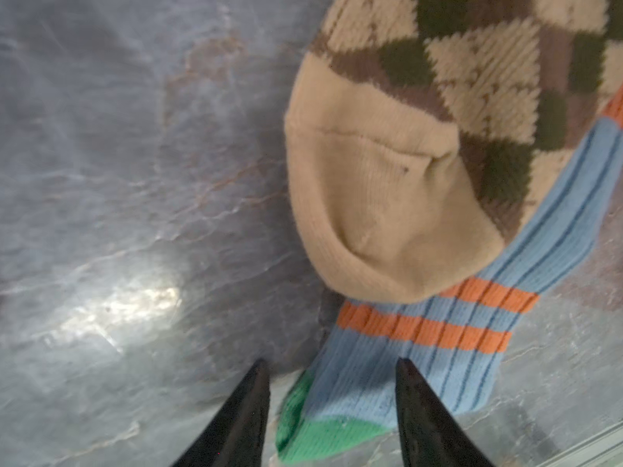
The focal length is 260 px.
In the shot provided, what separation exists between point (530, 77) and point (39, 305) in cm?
13.5

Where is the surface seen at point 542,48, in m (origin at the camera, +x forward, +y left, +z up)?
(0.057, -0.055, 0.041)

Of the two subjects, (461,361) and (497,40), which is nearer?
(497,40)

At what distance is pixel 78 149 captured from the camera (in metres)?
0.065

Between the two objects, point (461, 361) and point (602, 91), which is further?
point (461, 361)

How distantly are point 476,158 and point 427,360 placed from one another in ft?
0.232

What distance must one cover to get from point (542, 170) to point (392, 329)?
62 millimetres

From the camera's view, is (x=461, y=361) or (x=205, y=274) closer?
(x=205, y=274)

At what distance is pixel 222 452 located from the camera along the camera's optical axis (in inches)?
2.33

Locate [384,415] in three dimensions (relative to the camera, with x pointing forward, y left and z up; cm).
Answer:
(9.9, -2.8, -6.4)

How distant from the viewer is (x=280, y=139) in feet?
0.241

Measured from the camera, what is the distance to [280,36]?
0.065 m

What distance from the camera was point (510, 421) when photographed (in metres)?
0.148

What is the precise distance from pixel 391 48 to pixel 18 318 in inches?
4.57

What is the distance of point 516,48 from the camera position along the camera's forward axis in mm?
58

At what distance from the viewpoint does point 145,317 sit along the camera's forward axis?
0.267 ft

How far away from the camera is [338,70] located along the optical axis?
0.207 ft

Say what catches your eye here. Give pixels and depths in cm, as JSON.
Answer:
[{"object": "tan argyle knit sock", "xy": [379, 193], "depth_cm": 6.7}]
